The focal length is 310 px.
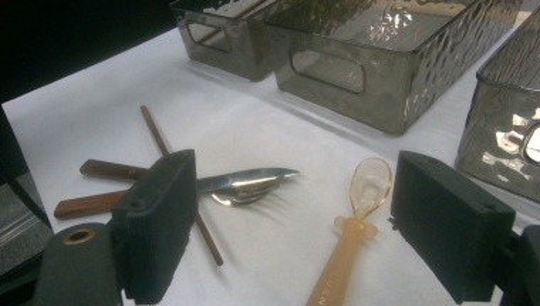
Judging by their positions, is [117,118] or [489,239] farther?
[117,118]

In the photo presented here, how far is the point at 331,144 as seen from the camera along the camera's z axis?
269 millimetres

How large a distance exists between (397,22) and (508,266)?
421 mm

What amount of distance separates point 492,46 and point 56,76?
1245mm

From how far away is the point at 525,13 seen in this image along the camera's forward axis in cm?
38.4

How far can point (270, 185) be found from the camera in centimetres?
24.2

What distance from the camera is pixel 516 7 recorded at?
1.101 feet

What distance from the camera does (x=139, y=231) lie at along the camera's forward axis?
65 millimetres

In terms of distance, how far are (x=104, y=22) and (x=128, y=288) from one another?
1.209 meters

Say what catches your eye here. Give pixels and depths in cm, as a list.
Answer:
- amber spoon [350, 234]: 19.7 cm

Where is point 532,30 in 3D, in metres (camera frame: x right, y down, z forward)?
(0.199, -0.093, 0.234)

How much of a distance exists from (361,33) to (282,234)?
308mm

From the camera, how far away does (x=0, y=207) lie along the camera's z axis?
4.092 ft

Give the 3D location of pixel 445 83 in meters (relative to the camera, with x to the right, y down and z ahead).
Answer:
(0.159, -0.063, 0.279)

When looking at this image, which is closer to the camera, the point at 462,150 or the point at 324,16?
the point at 462,150

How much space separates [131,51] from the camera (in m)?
0.505

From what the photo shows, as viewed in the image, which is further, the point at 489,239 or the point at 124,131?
the point at 124,131

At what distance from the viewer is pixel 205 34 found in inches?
15.05
